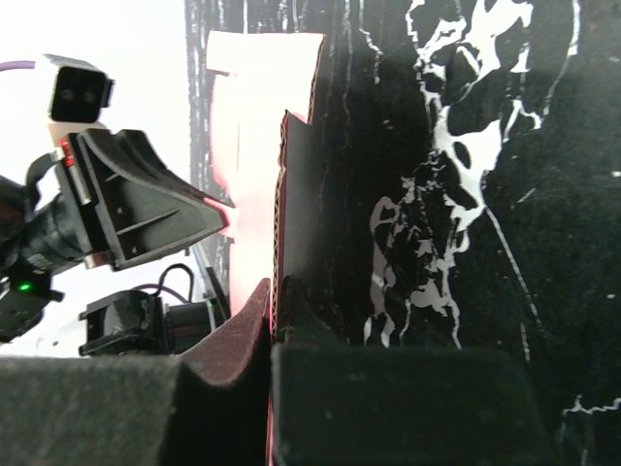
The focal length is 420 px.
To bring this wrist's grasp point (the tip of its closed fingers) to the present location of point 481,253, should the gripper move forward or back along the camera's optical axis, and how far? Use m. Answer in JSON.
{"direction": "back", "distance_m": 0.027}

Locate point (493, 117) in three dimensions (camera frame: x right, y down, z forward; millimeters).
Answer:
(49, -31, 114)

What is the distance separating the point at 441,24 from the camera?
0.13m

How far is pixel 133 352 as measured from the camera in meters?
0.45

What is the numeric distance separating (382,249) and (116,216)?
0.658ft

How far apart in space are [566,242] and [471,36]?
0.06m

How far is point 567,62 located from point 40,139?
0.71 metres

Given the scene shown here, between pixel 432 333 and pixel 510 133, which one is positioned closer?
pixel 510 133

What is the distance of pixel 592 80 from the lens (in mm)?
89

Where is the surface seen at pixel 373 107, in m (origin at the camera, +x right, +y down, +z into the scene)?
(0.025, -0.050, 0.168)

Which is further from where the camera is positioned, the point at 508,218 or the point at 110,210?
the point at 110,210

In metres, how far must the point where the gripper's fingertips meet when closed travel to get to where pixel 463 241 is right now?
0.06

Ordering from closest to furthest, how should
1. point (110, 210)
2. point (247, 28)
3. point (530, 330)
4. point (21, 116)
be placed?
1. point (530, 330)
2. point (110, 210)
3. point (247, 28)
4. point (21, 116)

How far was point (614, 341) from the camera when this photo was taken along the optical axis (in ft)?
0.29

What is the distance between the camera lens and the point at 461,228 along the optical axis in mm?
129

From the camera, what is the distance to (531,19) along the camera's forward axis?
0.10m

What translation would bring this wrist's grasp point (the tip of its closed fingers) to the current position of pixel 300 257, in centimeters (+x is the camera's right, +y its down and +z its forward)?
(0.5, -0.4, 10.6)

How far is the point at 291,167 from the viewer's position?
0.844 feet

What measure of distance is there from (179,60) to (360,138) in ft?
1.88

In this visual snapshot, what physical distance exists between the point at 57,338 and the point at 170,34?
1.513 ft

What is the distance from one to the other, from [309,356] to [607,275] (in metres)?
0.08

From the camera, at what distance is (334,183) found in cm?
20.6

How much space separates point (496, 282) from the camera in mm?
118

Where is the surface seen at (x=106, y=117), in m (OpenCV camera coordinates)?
(-0.318, -0.179, 0.646)

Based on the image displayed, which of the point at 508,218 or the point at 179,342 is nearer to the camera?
the point at 508,218

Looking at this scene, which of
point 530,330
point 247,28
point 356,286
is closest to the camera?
point 530,330

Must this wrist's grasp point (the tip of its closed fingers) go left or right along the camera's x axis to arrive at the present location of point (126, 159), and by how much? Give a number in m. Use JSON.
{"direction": "left", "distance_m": 0.118}
